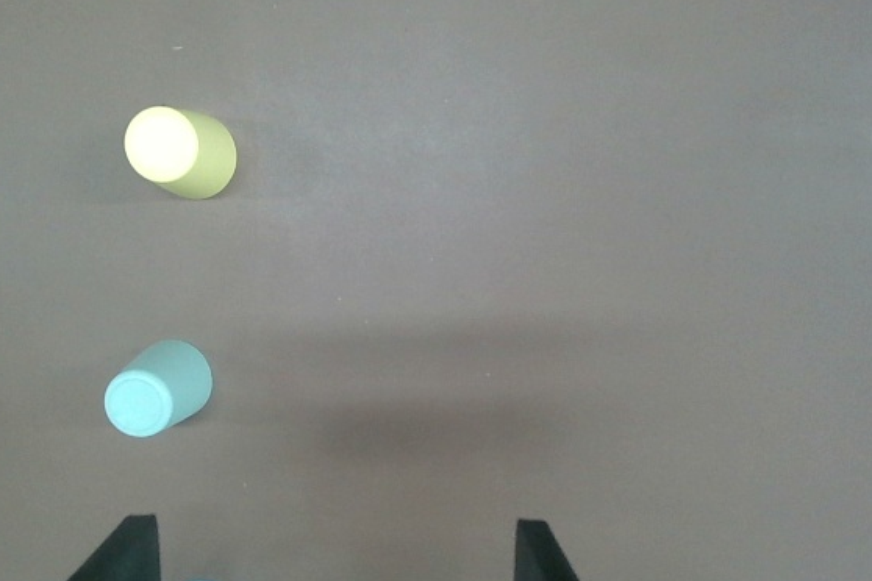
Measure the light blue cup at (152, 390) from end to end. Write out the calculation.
Physical size ≈ 9.9 cm
Endpoints: (106, 413), (207, 363)
Apparent size = √((207 − 106)² + (413 − 363)²) = 113 px
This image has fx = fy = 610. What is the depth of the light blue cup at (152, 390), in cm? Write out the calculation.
Depth = focal length × physical size / apparent size = 610 × 9.9 / 113 = 53.4 cm
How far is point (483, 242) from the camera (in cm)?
54.8
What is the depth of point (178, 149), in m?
0.457
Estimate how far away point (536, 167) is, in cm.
53.8
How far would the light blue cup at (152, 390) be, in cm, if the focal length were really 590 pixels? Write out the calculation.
Depth = focal length × physical size / apparent size = 590 × 9.9 / 113 = 51.7 cm
